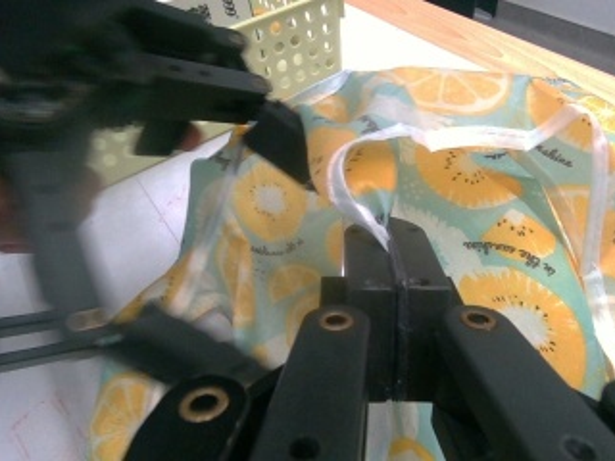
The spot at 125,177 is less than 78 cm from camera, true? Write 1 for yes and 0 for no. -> 1
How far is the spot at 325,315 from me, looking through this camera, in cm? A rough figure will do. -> 7 cm
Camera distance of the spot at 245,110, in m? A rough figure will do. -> 0.16 m
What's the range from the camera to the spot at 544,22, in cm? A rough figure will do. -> 151 cm
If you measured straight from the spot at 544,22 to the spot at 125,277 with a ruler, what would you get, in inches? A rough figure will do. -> 71 in
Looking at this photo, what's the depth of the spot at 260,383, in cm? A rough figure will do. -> 7 cm
